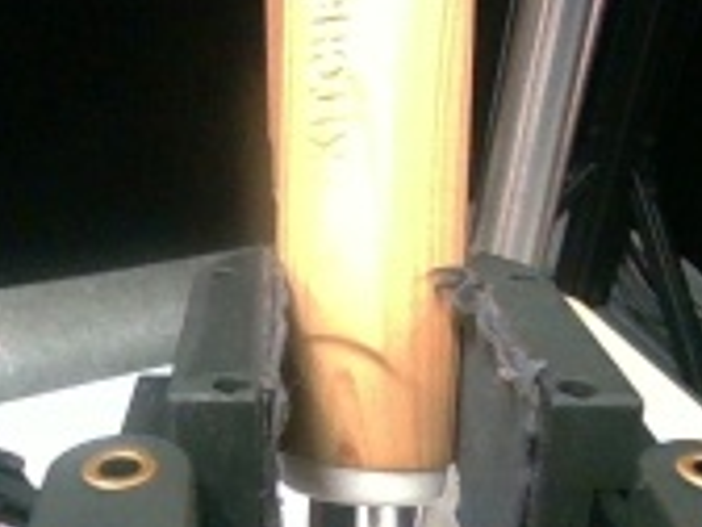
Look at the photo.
Input: Give the depth of the spot at 382,73 relative to the camera. (in inches) Tell me briefly.
Output: Roughly 3.9 inches from the viewpoint.
Input: Length of the straight line joining the spot at 645,135 and the ladle at 365,144 (inches)? Tell me briefly.
Output: Looks like 59.5 inches.
Input: Quick check: how far is the spot at 35,223 from the spot at 520,407 (inches)? Tell me briefly.
Output: My estimate is 53.9 inches.
Input: Estimate the camera's range to the ladle at 365,144. (in inches) Tell me briefly.
Output: Roughly 3.9 inches.
Input: Depth of the spot at 131,131 from the viewer (inches)? Tell me briefly.
Output: Its depth is about 52.8 inches.
